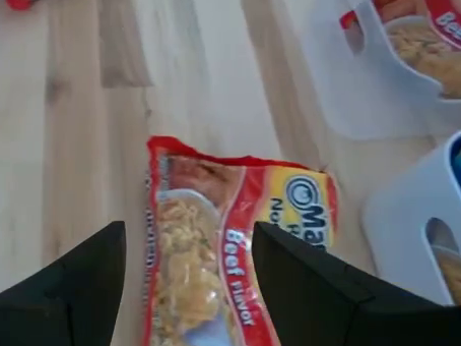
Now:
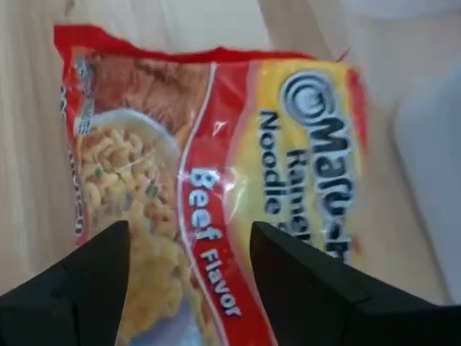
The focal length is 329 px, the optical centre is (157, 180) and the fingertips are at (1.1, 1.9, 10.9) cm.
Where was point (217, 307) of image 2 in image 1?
[239, 319]
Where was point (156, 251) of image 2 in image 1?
[204, 279]
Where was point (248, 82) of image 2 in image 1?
[264, 179]
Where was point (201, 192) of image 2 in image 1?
[233, 245]
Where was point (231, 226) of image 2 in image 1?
[249, 268]
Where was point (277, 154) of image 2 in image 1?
[281, 225]
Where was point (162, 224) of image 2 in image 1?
[208, 262]
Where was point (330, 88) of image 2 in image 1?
[315, 187]
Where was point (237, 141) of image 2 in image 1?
[256, 215]
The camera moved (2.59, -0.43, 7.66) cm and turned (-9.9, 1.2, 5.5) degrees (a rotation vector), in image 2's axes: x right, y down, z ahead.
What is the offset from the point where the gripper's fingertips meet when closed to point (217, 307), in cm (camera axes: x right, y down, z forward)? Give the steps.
Same point in image 1: (239, 319)
Lens distortion: small
Without the rotation = (239, 319) rotated by (9.9, -1.2, -5.5) degrees = (237, 248)
Disparity in y = 248 - 307 = -59 px
Pixels from centre = 248 - 180 = 68 px
Depth = (focal length × move down - pixels from centre × move ahead) / disparity = (329 × (-0.43) - 68 × 7.66) / (-59) = (-141.47 - 520.88) / (-59) = -662.35 / (-59) = 11.2 cm
Right of the camera = (x - centre x) × depth / focal length = (217 - 157) × 11.2 / 329 = 2.0 cm
Down from the camera = (y - centre y) × depth / focal length = (307 - 180) × 11.2 / 329 = 4.3 cm
Offset = (right, down, depth) - fingertips = (2.0, 4.3, 11.2) - (1.1, 1.9, 10.9) = (0.9, 2.4, 0.3) cm
Between the fingers? no
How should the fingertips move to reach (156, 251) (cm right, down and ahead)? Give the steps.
Same point in image 1: (204, 279)
Lens distortion: small
Without the rotation = (204, 279) rotated by (9.9, -1.2, -5.5) degrees = (202, 215)
Disparity in x = 202 - 156 = 46 px
Pixels from centre = 202 - 157 = 45 px
Depth = (focal length × move right - pixels from centre × move ahead) / disparity = (329 × 2.59 - 45 × 7.66) / 46 = (852.11 - 344.7) / 46 = 507.41 / 46 = 11.0 cm
Right of the camera = (x - centre x) × depth / focal length = (156 - 157) × 11.0 / 329 = 0.0 cm
Down from the camera = (y - centre y) × depth / focal length = (251 - 180) × 11.0 / 329 = 2.4 cm
Offset = (right, down, depth) - fingertips = (0.0, 2.4, 11.0) - (1.1, 1.9, 10.9) = (-1.1, 0.5, 0.1) cm
Between the fingers? yes
